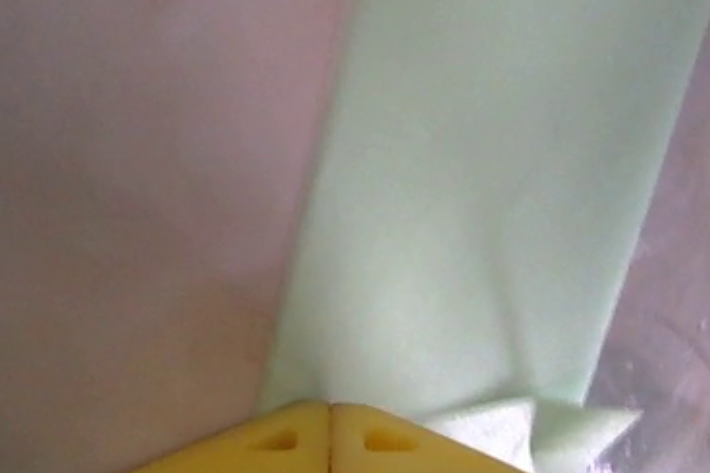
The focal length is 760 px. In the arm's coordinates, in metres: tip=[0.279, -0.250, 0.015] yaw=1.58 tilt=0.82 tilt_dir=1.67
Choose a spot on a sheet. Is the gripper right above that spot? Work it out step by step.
Sheet: at (529, 122)
Spot straight below the gripper: (319, 434)
Offset right in the image ~ 0.041 m
Offset up in the image ~ 0.032 m
Image right, in the arm's axes = (cos(yaw), sin(yaw)) = (cos(1.58), sin(1.58)) = (-0.009, 1.000)
Image up, in the arm's axes = (-sin(yaw), cos(yaw)) = (-1.000, -0.009)
Move = offset right * image right + offset up * image up = 0.041 * (-0.009, 1.000) + 0.032 * (-1.000, -0.009) = (-0.032, 0.041) m
Target = tip + move = (0.279, -0.250) + (-0.032, 0.041) = (0.247, -0.209) m
Length of the move = sqrt((-0.032)**2 + 0.041**2) = 0.052 m
Lined up (within 0.02 m)? 0.052 >= 0.02, so no
